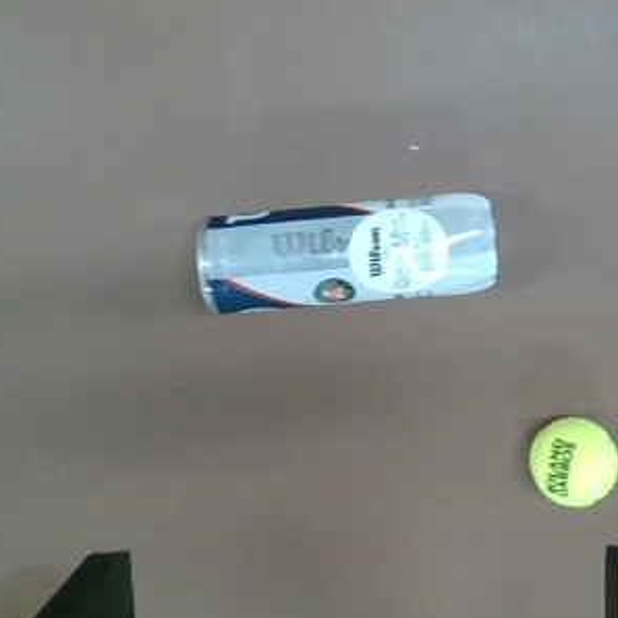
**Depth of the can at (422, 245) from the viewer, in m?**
0.571 metres

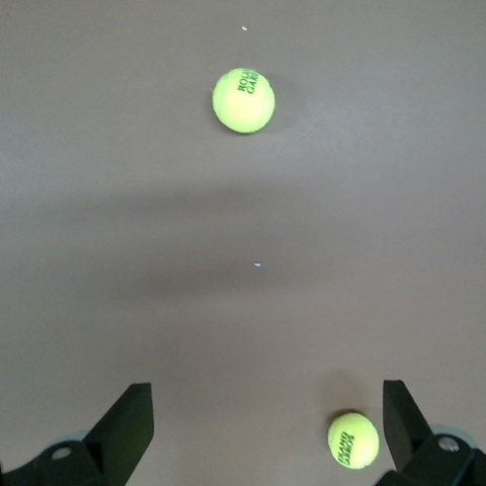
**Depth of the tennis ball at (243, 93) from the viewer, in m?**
0.412 metres

